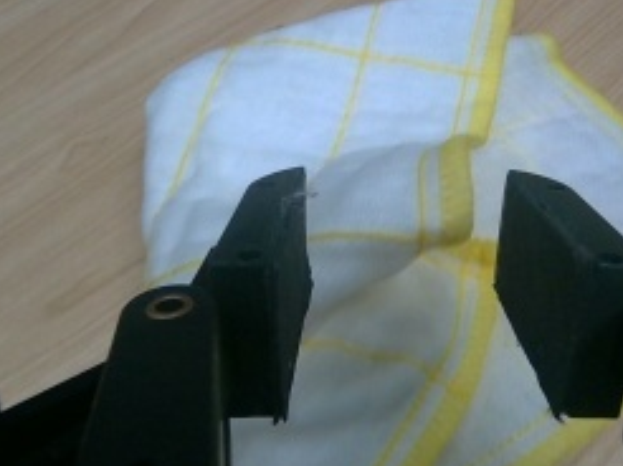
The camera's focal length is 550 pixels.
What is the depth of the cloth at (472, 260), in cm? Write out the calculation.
True size ~ 15.0 cm
Opposite edges: (366, 6), (556, 462)
Apparent size = sqrt((556 - 366)**2 + (462 - 6)**2) = 494 px
Depth = focal length * true size / apparent size = 550 * 15.0 / 494 = 16.7 cm
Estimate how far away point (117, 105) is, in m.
0.23
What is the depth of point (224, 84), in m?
0.18
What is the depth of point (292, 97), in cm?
17.9
